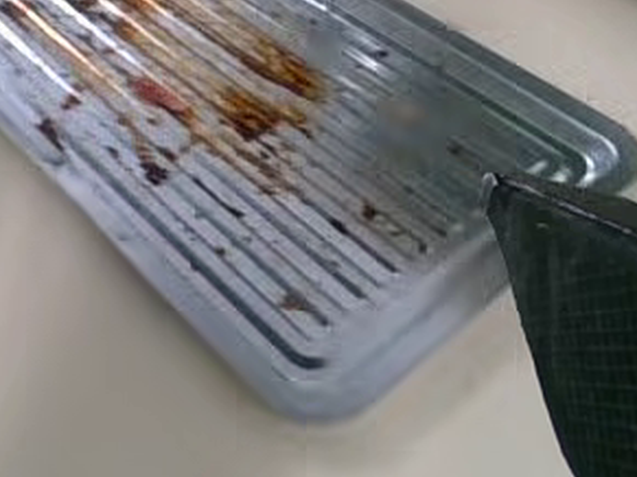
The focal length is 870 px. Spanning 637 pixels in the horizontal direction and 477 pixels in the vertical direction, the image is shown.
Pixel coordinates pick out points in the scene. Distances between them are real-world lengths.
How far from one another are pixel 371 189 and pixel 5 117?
115 mm

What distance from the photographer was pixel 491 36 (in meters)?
0.304

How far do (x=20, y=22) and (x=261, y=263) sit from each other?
0.440 feet

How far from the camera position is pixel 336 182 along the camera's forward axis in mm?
254

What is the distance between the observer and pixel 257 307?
0.223 metres

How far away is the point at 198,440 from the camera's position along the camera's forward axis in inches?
7.91

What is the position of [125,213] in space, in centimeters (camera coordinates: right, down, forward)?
(-5.4, -0.7, 24.0)

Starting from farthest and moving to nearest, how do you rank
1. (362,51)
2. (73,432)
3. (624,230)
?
(362,51)
(73,432)
(624,230)

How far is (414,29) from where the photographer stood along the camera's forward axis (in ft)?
0.984

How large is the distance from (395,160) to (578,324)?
0.170 m

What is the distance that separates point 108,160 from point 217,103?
0.136 ft

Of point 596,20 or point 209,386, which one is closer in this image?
point 209,386

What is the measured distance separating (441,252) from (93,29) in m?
0.143

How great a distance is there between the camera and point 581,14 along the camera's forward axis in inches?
12.45

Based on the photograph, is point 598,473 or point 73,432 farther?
point 73,432

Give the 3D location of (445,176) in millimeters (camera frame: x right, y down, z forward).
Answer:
(35, -18, 255)

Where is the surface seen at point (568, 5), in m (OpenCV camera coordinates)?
(0.088, -0.083, 0.319)

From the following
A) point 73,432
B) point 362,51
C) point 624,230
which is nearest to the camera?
point 624,230

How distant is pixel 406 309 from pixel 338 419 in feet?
0.115

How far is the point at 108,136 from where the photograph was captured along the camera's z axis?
10.22 inches

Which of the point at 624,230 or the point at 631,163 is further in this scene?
the point at 631,163

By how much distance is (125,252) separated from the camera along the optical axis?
23.3cm

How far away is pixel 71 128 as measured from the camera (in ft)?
0.854
